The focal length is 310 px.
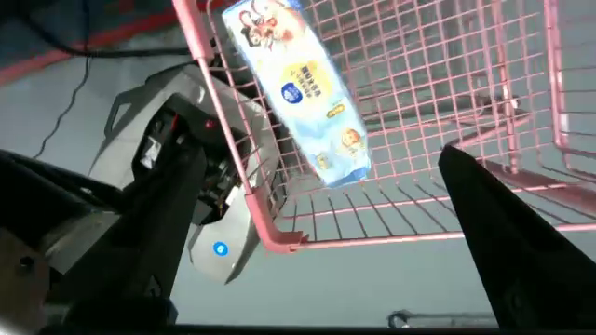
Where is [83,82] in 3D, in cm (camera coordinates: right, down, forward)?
(-76.9, -31.4, 109.4)

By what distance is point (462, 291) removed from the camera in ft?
3.804

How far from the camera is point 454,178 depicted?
4.81 inches

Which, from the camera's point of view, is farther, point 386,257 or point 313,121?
point 386,257

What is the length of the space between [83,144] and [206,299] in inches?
31.76

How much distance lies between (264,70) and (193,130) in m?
0.592

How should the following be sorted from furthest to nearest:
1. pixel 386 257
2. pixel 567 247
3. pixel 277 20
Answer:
pixel 386 257 > pixel 277 20 > pixel 567 247

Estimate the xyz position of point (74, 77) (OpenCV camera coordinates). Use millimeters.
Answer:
(-796, -330, 1090)

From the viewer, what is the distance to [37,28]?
101.7cm

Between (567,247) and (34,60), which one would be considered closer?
(567,247)

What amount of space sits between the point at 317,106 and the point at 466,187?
0.241 metres

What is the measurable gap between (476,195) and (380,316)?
4.322 feet

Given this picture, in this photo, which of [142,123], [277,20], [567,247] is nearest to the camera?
[567,247]

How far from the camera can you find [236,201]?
88.5 centimetres

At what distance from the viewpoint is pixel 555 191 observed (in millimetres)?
375

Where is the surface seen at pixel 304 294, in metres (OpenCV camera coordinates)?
(0.036, 0.511, 1.241)

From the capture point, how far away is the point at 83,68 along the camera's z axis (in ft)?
3.514

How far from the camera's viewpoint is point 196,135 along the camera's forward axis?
86.6 centimetres

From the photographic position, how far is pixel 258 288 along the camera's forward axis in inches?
49.44

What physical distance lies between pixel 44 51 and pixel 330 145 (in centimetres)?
121.9

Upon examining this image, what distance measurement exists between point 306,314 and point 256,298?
8.77 inches

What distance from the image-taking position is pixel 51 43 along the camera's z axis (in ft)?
3.398

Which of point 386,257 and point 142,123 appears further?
point 386,257
